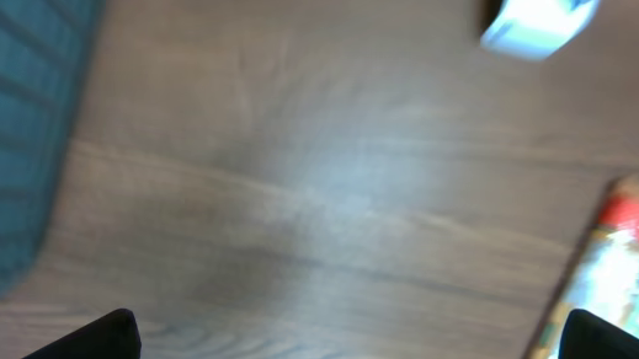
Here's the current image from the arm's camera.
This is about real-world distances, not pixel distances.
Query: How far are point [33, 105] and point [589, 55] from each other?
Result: about 58.7 cm
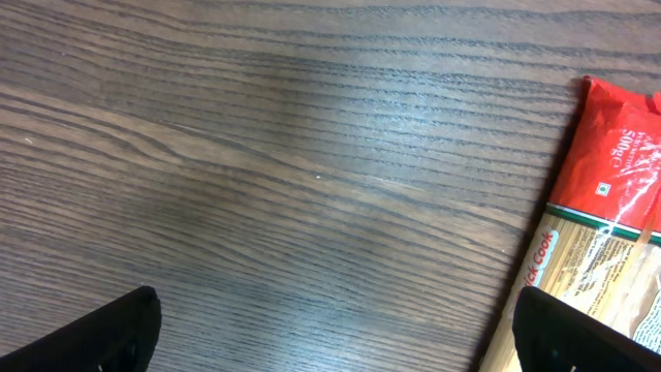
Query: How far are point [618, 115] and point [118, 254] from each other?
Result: about 26.2 cm
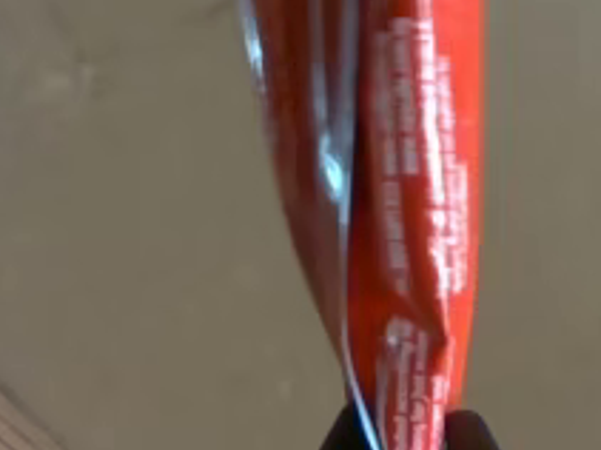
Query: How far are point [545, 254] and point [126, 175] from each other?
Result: about 18.6 cm
